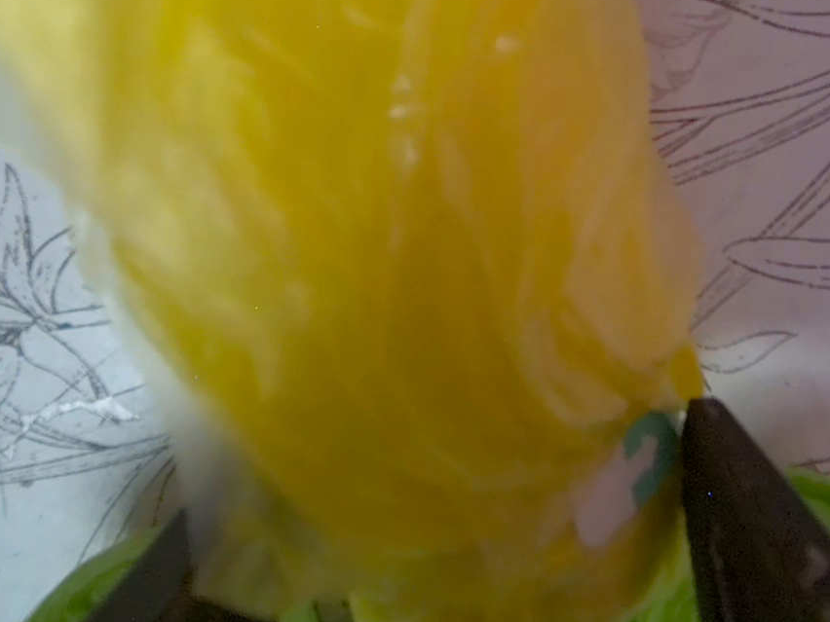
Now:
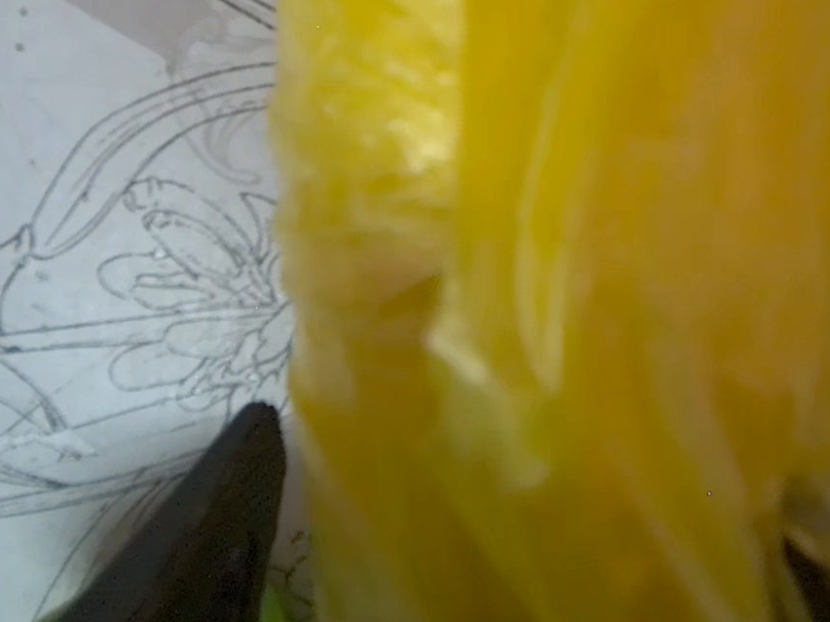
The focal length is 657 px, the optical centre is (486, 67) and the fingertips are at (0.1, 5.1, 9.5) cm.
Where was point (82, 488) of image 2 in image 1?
[119, 450]
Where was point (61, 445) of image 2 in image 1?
[103, 411]
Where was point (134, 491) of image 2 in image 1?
[165, 451]
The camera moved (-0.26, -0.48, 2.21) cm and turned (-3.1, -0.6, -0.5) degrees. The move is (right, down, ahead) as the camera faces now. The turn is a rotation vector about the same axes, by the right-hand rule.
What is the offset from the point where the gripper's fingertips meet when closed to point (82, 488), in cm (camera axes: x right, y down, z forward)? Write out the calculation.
Match in image 1: (119, 450)
Lens distortion: small
Corrected for the turn = (119, 450) rotated by (3.1, 0.6, 0.5) degrees = (135, 399)
Disparity in y = 399 - 488 = -89 px
Pixels from centre = 399 - 67 = 332 px
Depth = (focal length × move down - pixels from centre × move ahead) / disparity = (657 × (-0.48) - 332 × 2.21) / (-89) = (-315.36 - 733.72) / (-89) = -1049.08 / (-89) = 11.8 cm
Right of the camera ≈ -7.3 cm
Down from the camera ≈ 7.1 cm
Offset = (right, down, depth) - fingertips = (-7.3, 7.1, 11.8) - (0.1, 5.1, 9.5) = (-7.4, 2.0, 2.3) cm
Is that point where the fingertips would close? no
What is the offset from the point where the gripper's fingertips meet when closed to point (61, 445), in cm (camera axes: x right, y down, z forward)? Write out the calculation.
Match in image 1: (103, 411)
Lens distortion: small
Corrected for the turn = (103, 411) rotated by (3.1, 0.6, 0.5) degrees = (119, 362)
Disparity in y = 362 - 445 = -83 px
Pixels from centre = 362 - 67 = 295 px
Depth = (focal length × move down - pixels from centre × move ahead) / disparity = (657 × (-0.48) - 295 × 2.21) / (-83) = (-315.36 - 651.95) / (-83) = -967.31 / (-83) = 11.7 cm
Right of the camera ≈ -7.6 cm
Down from the camera ≈ 6.3 cm
Offset = (right, down, depth) - fingertips = (-7.6, 6.3, 11.7) - (0.1, 5.1, 9.5) = (-7.7, 1.2, 2.2) cm
Is that point where the fingertips would close? no
